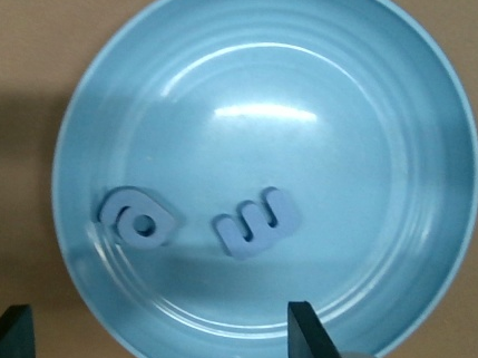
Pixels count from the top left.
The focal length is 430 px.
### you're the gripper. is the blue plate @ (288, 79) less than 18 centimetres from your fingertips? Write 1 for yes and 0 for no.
1

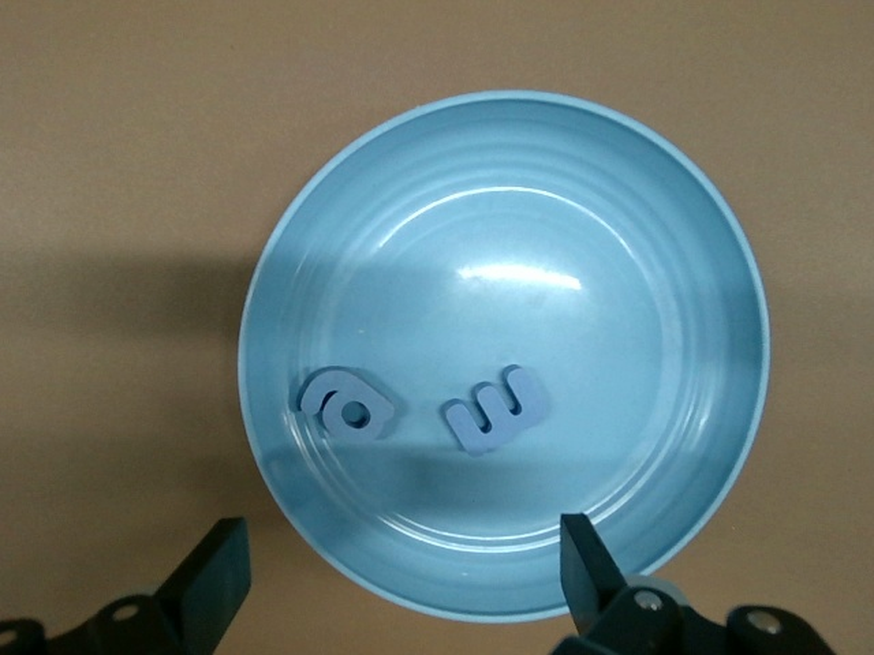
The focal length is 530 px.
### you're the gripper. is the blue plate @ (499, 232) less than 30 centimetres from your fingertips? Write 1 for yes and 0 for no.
1

